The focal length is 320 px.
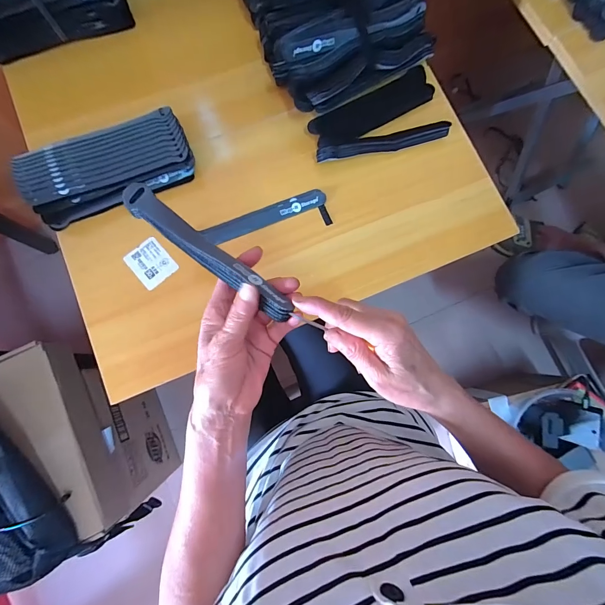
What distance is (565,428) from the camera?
0.68m

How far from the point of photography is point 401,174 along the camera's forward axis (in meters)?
0.47

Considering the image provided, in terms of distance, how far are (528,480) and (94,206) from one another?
579mm

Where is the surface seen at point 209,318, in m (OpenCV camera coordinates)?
(-0.079, 0.013, 0.277)

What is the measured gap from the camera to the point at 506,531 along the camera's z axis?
0.19 meters

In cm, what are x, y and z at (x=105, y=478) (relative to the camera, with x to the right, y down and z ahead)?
(-33.7, 30.0, 55.2)

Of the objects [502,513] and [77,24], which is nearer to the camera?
[502,513]

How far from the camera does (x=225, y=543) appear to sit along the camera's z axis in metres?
0.28

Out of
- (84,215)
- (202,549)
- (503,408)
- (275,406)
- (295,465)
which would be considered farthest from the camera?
(503,408)

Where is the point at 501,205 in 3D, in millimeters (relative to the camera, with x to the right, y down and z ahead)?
(283, -138, 461)

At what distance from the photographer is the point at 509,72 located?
98.7 cm

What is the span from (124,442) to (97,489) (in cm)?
14.4

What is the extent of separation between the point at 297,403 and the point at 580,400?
627 millimetres

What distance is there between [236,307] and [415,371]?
150 mm

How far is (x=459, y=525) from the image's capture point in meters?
0.20

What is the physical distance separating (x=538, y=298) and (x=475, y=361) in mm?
350

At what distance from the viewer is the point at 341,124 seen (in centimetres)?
46.5

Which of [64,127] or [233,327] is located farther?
[64,127]

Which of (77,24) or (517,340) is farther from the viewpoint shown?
(517,340)

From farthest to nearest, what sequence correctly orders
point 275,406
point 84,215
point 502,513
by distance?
1. point 275,406
2. point 84,215
3. point 502,513

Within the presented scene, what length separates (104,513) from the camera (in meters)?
0.52

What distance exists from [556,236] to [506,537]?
3.227 ft

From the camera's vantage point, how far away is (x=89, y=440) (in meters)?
0.55
